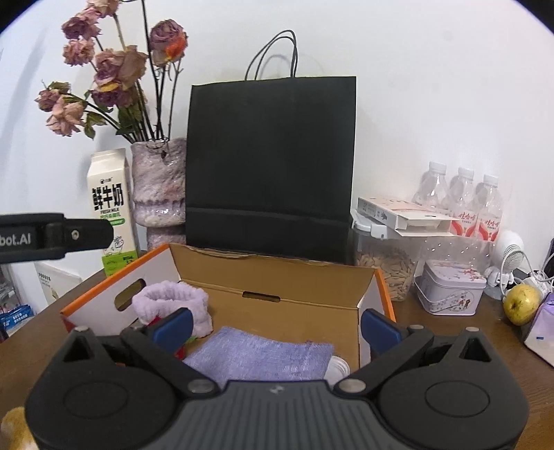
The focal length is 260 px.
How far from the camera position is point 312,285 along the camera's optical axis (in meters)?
0.360

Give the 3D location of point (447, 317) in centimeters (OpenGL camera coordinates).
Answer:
(26.6, -10.7, -33.0)

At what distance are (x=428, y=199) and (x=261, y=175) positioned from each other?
0.956 ft

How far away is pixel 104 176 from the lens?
13.75 inches

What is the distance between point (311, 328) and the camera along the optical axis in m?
0.323

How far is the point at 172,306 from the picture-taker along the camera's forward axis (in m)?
0.267

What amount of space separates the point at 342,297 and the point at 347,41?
1.450ft

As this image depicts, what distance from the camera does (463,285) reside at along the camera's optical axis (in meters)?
0.314

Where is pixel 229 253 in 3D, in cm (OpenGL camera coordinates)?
(-7.1, -0.6, -37.5)

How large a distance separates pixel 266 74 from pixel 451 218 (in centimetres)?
39.0

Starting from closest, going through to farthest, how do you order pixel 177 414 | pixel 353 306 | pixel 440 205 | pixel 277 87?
1. pixel 177 414
2. pixel 277 87
3. pixel 353 306
4. pixel 440 205

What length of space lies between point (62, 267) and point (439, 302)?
1.120 meters

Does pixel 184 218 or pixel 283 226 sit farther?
pixel 184 218

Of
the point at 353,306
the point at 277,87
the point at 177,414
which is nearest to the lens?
the point at 177,414

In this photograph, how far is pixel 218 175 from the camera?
0.365 meters

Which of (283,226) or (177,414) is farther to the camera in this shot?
(283,226)

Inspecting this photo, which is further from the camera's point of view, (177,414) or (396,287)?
(396,287)

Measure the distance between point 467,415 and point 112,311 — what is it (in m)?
0.342

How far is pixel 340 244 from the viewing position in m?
0.351

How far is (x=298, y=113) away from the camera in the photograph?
308mm

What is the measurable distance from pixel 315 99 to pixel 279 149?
0.086m

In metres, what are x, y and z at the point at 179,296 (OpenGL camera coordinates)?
(-0.116, -0.056, -0.286)

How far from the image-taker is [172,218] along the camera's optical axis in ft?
1.302
